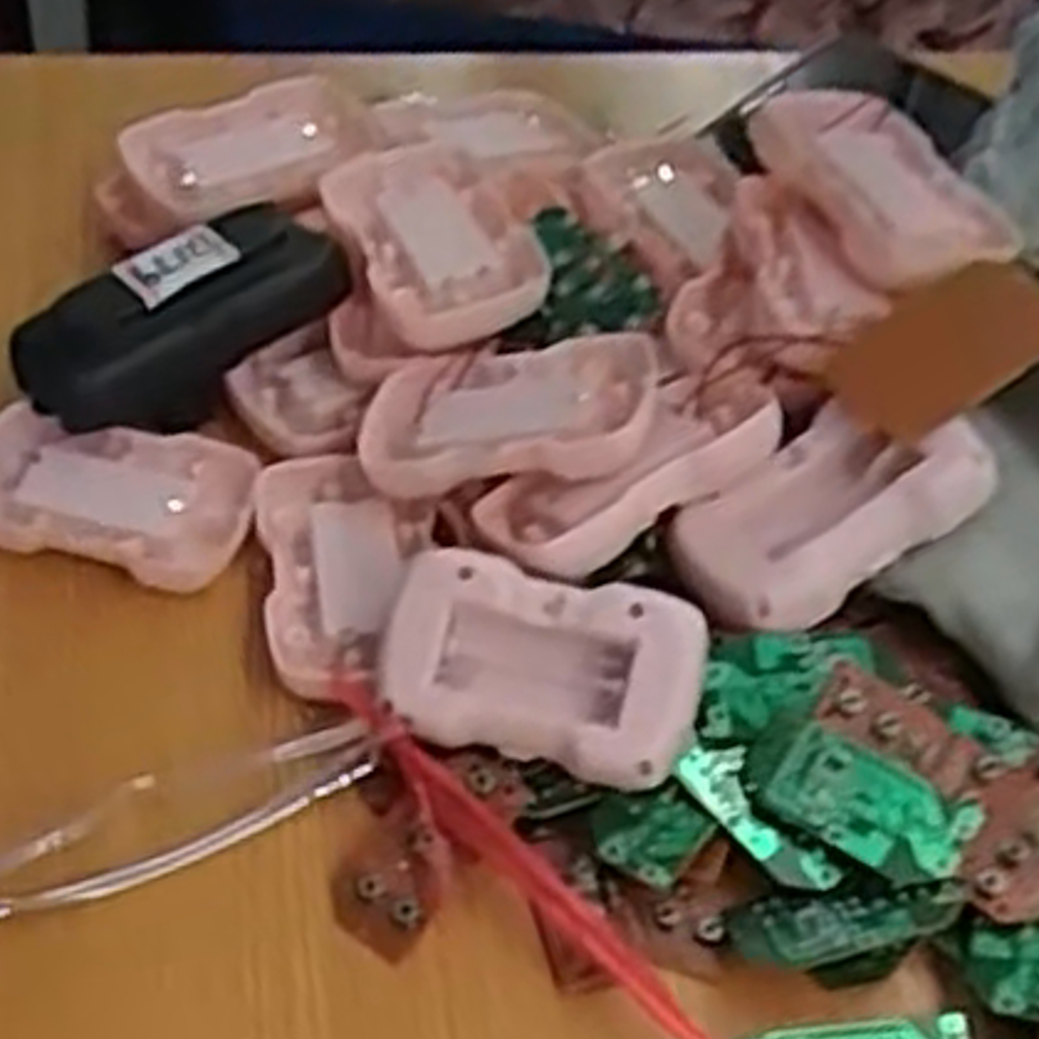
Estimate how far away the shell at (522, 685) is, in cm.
44.1
